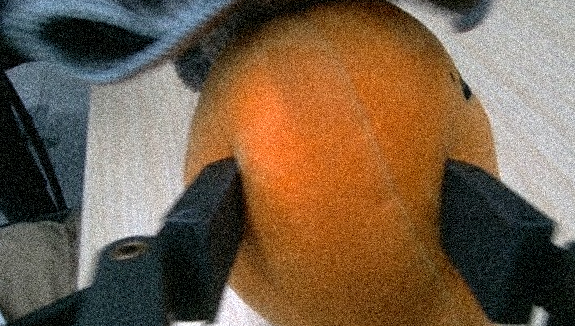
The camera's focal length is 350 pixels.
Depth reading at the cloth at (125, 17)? Approximately 76 mm
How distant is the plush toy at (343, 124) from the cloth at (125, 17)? Approximately 52 mm
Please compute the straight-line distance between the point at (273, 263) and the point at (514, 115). Approximately 243 mm
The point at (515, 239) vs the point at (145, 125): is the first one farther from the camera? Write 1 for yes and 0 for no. 0
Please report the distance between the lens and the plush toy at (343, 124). Approximately 80 mm
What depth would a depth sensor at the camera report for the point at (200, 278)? Approximately 69 mm
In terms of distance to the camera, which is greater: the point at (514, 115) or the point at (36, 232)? The point at (36, 232)
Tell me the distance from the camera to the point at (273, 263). Approximately 88 mm
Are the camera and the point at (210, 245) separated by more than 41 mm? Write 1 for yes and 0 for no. 1
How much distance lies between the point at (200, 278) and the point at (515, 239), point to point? Approximately 60 mm
